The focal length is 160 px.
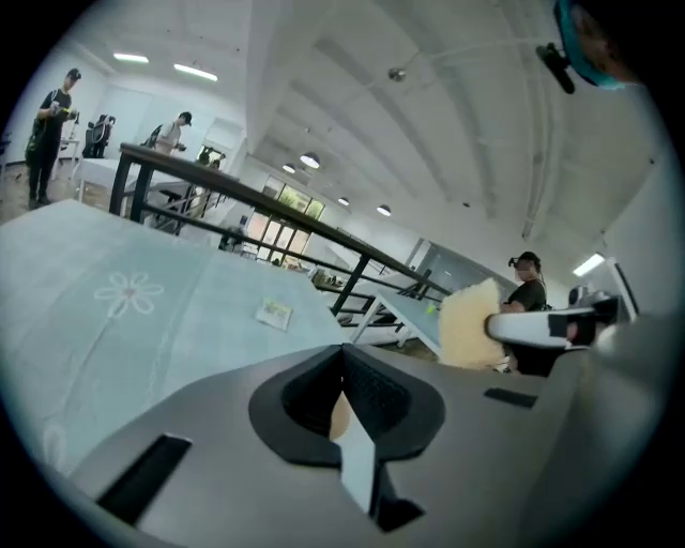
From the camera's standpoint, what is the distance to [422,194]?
4.970m

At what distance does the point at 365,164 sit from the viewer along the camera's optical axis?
4761mm

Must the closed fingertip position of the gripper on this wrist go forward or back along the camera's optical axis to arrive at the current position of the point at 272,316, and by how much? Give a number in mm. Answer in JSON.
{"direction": "forward", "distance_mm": 294}

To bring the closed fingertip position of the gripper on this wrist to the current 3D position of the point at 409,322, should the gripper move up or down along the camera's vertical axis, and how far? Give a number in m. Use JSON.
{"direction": "down", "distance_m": 0.322}

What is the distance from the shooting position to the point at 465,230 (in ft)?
13.415

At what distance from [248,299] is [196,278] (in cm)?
15.8

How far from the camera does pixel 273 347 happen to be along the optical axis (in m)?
0.318

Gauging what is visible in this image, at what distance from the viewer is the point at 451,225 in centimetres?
441.2

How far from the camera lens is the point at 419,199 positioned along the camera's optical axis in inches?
206.77

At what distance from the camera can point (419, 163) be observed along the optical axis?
357.7 cm

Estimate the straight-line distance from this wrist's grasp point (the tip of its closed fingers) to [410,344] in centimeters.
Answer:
284.1

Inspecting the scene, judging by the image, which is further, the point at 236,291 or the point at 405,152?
the point at 405,152

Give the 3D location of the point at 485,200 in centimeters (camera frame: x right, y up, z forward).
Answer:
(383.1, 176.4, 322.1)

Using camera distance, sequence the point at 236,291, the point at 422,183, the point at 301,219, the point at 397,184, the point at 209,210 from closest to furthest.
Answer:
the point at 236,291 < the point at 301,219 < the point at 209,210 < the point at 422,183 < the point at 397,184

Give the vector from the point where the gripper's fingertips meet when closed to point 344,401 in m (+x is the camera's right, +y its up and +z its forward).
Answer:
(0.000, -0.217, 0.159)

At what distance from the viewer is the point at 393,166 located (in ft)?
13.937

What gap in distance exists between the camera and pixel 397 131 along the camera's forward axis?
2836 millimetres

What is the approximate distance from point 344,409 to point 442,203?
19.869 feet

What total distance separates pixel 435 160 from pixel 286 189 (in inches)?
204.95

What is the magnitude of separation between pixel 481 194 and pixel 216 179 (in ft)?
16.745

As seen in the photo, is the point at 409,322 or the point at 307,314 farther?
the point at 409,322

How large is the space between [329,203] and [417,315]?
6.297 m

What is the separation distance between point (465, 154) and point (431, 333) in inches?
145.20

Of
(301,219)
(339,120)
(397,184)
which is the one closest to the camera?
(301,219)

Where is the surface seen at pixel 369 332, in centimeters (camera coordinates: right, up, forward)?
(38.2, -84.2, 198.1)

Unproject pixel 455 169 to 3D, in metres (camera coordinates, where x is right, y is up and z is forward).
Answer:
(2.756, 2.343, 3.023)

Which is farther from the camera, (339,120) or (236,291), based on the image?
(339,120)
